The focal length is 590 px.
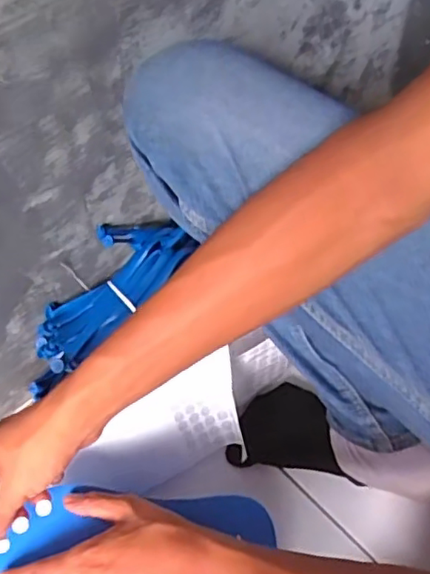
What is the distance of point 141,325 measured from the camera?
14.93 inches

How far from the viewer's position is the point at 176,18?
44.8cm

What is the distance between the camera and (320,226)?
13.43 inches

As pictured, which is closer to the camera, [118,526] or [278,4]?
[118,526]

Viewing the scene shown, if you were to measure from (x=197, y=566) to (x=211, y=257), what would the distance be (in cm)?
22.8

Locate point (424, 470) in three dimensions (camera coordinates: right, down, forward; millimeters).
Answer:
(184, 162, 546)

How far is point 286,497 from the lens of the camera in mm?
611

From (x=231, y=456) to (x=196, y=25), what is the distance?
1.367ft

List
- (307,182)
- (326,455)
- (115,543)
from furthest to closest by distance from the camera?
(326,455) → (115,543) → (307,182)

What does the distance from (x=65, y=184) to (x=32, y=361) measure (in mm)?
223

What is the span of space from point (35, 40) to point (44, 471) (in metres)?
0.294

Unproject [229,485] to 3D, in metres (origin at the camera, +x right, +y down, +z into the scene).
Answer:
(0.012, 0.202, 0.616)

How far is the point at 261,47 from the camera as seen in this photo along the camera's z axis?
0.547 metres

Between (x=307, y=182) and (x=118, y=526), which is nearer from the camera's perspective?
(x=307, y=182)

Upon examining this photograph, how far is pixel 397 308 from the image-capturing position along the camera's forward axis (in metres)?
0.393

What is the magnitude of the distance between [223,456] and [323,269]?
1.091ft

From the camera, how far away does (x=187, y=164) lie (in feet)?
1.283

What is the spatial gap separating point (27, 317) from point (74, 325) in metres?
0.048

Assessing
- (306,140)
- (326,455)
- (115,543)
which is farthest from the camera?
(326,455)

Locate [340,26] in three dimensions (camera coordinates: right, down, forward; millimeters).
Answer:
(133, -282, 631)

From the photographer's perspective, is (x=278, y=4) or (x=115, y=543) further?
(x=278, y=4)

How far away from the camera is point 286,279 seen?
0.353m

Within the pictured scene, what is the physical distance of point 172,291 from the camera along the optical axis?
37.0cm
